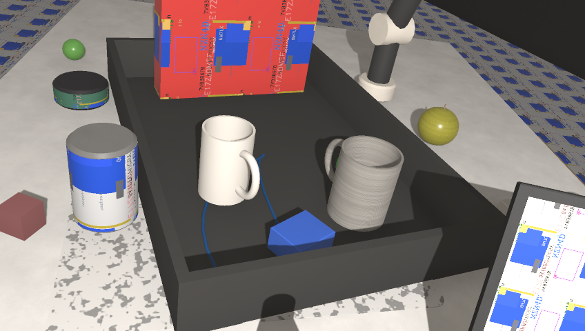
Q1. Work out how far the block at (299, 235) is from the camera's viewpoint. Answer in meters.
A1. About 0.578 metres.

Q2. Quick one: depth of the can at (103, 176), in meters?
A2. Looks like 0.540 metres.

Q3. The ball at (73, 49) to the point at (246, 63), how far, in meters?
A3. That's roughly 0.329 metres.

